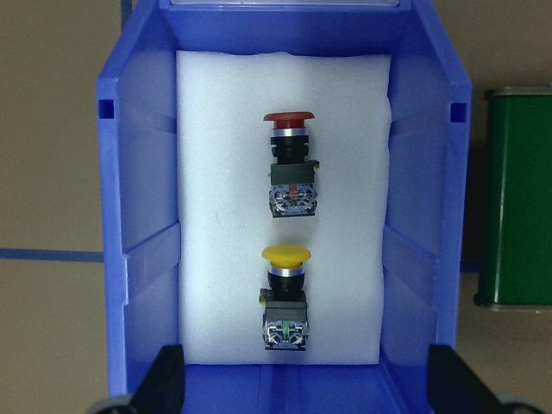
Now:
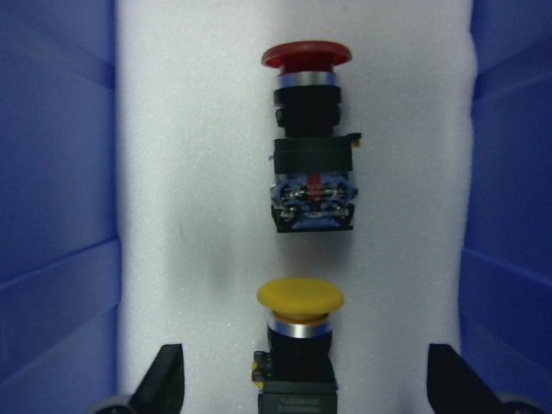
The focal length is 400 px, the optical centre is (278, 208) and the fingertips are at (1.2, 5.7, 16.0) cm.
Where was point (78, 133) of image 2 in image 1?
[160, 163]
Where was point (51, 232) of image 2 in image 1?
[150, 221]
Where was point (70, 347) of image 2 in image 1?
[158, 285]
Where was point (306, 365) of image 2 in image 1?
[290, 292]
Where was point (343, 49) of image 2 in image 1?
[309, 114]
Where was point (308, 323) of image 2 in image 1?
[291, 268]
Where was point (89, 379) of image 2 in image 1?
[166, 305]
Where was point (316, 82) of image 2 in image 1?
[293, 134]
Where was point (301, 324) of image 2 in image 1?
[287, 269]
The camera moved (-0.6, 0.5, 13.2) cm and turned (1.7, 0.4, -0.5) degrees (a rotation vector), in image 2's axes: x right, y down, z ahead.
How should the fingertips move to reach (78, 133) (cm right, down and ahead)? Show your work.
Match in image 1: (160, 163)
Lens distortion: small
Corrected for the turn = (160, 163) rotated by (-1.7, -0.4, 0.5) degrees = (158, 174)
Shift in x = 158 - 78 = 80 px
Pixels from centre = 158 - 278 = -120 px
Depth = (focal length · move right - pixels from centre · move ahead) / shift = (400 · (-0.6) - (-120) · 13.2) / 80 = (-240 - (-1584)) / 80 = 1344 / 80 = 16.8 cm
Right of the camera = (x - centre x) · depth / focal length = (78 - 278) · 16.8 / 400 = -8.4 cm
Down from the camera = (y - centre y) · depth / focal length = (133 - 208) · 16.8 / 400 = -3.1 cm
From the fingertips = (right, down, depth) - fingertips = (-8.4, -3.1, 16.8) - (1.2, 5.7, 16.0) = (-9.6, -8.8, 0.8) cm
Between the fingers? no
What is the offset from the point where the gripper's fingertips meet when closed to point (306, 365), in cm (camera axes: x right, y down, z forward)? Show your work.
Match in image 1: (290, 292)
Lens distortion: small
Corrected for the turn = (290, 292) rotated by (-1.7, -0.4, 0.5) degrees = (286, 305)
Shift in y = 305 - 365 = -60 px
Pixels from centre = 305 - 208 = 97 px
Depth = (focal length · move down - pixels from centre · move ahead) / shift = (400 · 0.5 - 97 · 13.2) / (-60) = (200 - 1280.4) / (-60) = -1080.4 / (-60) = 18.0 cm
Right of the camera = (x - centre x) · depth / focal length = (306 - 278) · 18.0 / 400 = 1.3 cm
Down from the camera = (y - centre y) · depth / focal length = (365 - 208) · 18.0 / 400 = 7.1 cm
From the fingertips = (right, down, depth) - fingertips = (1.3, 7.1, 18.0) - (1.2, 5.7, 16.0) = (0.1, 1.4, 2.0) cm
Between the fingers? no
